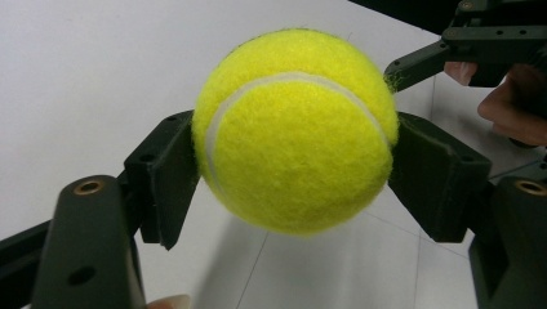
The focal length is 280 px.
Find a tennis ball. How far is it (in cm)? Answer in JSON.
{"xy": [294, 122], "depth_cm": 7.2}
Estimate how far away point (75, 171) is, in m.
0.161
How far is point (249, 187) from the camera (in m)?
0.080
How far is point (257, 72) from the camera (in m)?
0.075
